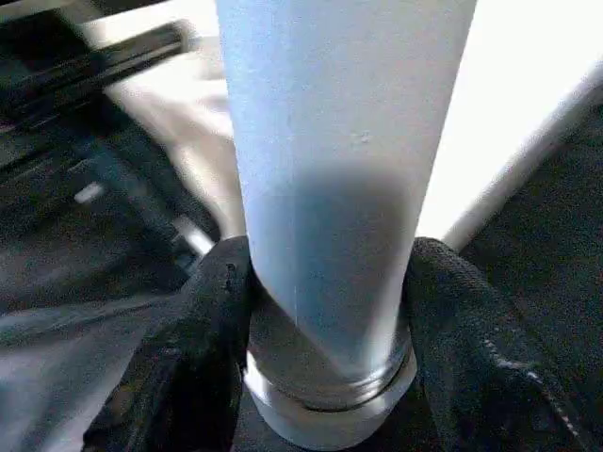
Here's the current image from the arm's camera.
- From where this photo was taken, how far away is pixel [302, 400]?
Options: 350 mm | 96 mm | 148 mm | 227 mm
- 96 mm
